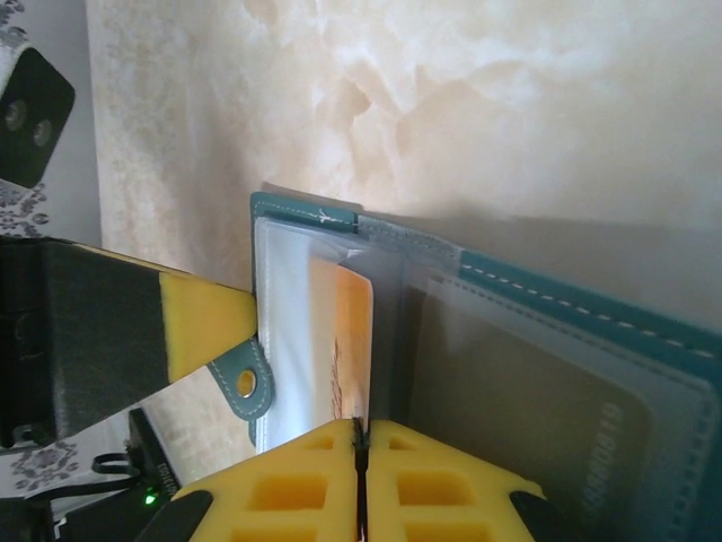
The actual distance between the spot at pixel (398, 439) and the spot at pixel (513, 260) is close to 1.6 in.
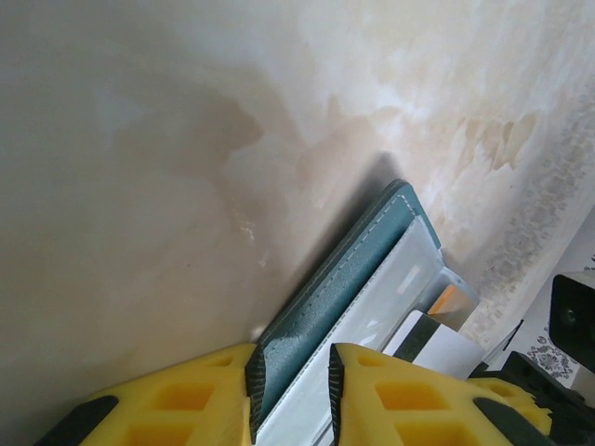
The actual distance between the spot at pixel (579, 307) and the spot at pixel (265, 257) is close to 7.2 in.
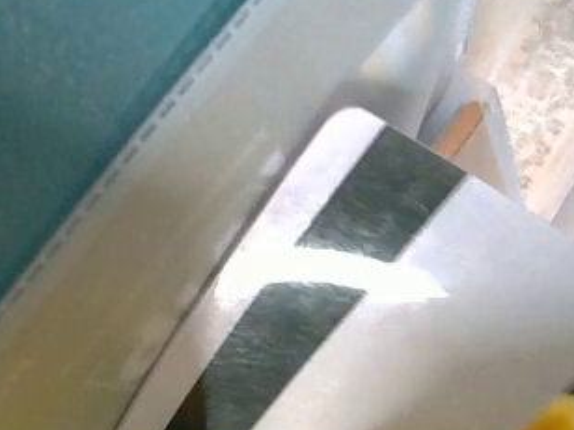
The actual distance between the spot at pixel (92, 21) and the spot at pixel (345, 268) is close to 1.8 in.
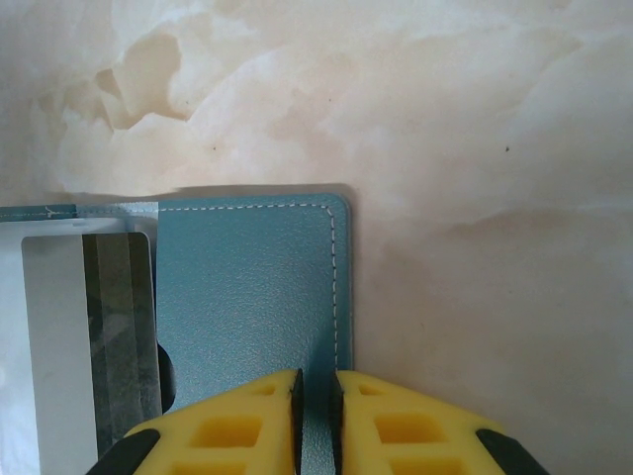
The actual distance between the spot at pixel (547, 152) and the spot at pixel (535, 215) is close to 0.5 in.
